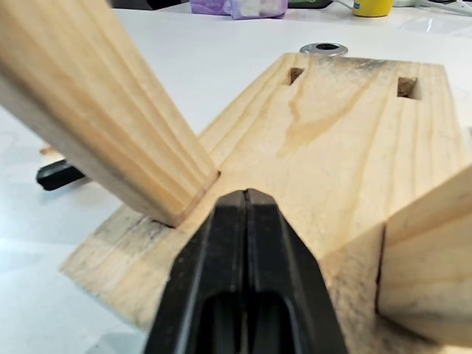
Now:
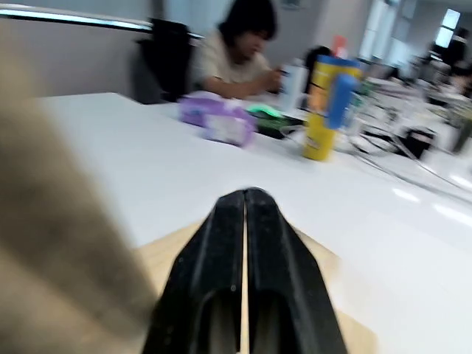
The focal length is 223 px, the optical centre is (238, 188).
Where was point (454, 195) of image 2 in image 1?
out of view
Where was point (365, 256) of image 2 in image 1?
out of view
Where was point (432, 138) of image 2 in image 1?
out of view
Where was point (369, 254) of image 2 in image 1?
out of view
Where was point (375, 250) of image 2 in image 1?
out of view
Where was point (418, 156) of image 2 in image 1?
out of view
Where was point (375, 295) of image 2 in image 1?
out of view
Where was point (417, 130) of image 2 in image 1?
out of view
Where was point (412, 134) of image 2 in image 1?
out of view
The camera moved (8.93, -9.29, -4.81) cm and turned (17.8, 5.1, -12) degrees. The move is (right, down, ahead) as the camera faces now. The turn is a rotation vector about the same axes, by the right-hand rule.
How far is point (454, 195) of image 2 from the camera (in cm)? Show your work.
Match in image 1: out of view, so can't triangulate
Depth by eye ~ 44.9 cm
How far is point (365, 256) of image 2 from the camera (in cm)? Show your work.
Match in image 1: out of view, so can't triangulate
Depth by eye ~ 27.6 cm
